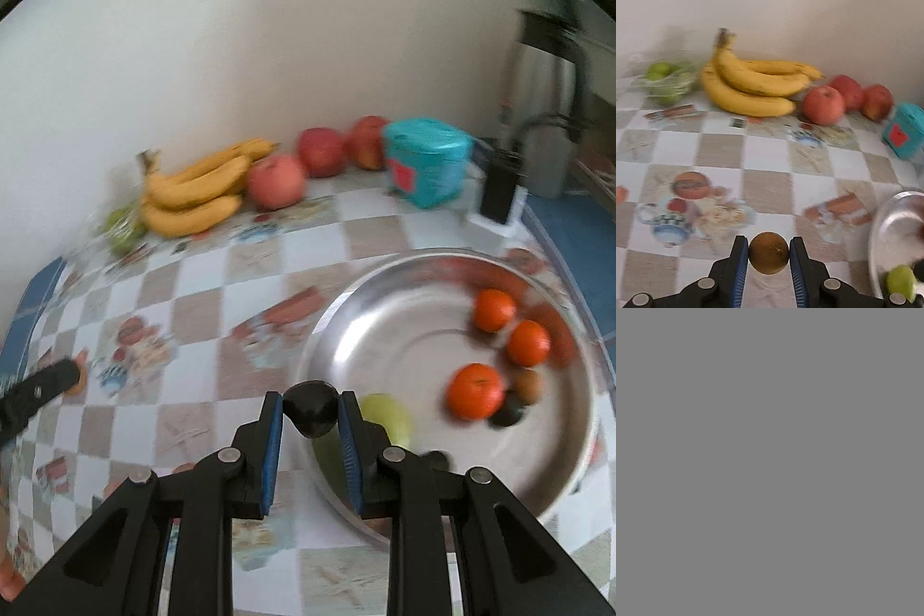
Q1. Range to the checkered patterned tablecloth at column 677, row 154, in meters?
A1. 0.290

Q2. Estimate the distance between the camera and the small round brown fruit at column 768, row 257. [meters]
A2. 0.109

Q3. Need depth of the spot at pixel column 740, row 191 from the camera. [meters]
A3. 0.271

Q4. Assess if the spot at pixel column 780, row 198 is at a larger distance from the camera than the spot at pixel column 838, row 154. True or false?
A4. false

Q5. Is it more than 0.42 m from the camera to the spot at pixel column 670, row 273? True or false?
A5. false

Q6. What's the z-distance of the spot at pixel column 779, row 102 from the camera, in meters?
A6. 0.358

